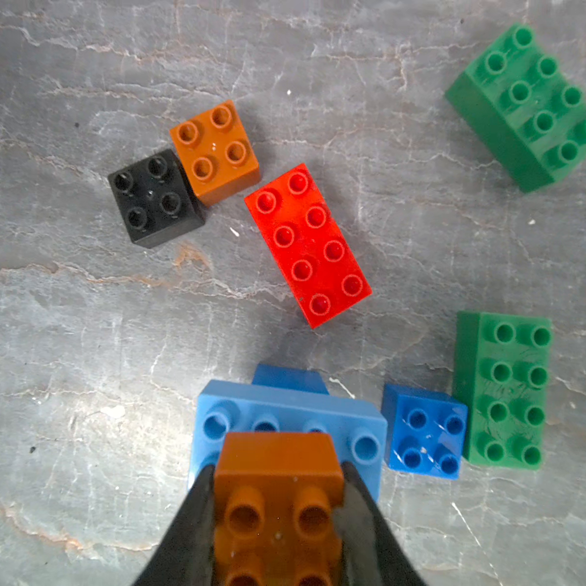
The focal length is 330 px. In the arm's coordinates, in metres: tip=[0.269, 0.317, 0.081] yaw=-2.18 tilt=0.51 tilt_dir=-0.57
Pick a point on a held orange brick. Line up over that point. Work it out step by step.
Held orange brick: pixel (277, 457)
Where the gripper would land: (279, 479)
Gap right in the image ≈ 0.000 m
Gap up in the image ≈ 0.010 m
Image right, in the arm's axes = (cos(yaw), sin(yaw)) = (cos(-2.18), sin(-2.18)) = (-0.572, -0.820)
Image up, in the arm's axes = (-sin(yaw), cos(yaw)) = (0.820, -0.572)
Move = gap right × image right + gap up × image up = 0.000 × (-0.572, -0.820) + 0.010 × (0.820, -0.572) = (0.008, -0.006) m
New position = tip + move = (0.269, 0.317) + (0.008, -0.006) = (0.277, 0.311) m
Distance to move = √(0.008² + (-0.006)²) = 0.010 m
Already lined up (within 0.02 m)? 0.010 < 0.02, so yes
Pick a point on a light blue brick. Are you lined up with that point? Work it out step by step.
Light blue brick: pixel (366, 430)
Where the gripper would land: (279, 479)
Gap right in the image ≈ 0.030 m
Gap up in the image ≈ 0.008 m
Image right, in the arm's axes = (cos(yaw), sin(yaw)) = (cos(-2.18), sin(-2.18)) = (-0.572, -0.820)
Image up, in the arm's axes = (-sin(yaw), cos(yaw)) = (0.820, -0.572)
Move = gap right × image right + gap up × image up = 0.030 × (-0.572, -0.820) + 0.008 × (0.820, -0.572) = (-0.011, -0.029) m
New position = tip + move = (0.269, 0.317) + (-0.011, -0.029) = (0.258, 0.288) m
Distance to move = √((-0.011)² + (-0.029)²) = 0.031 m
Lined up (within 0.02 m)? 0.031 ≥ 0.02, so no
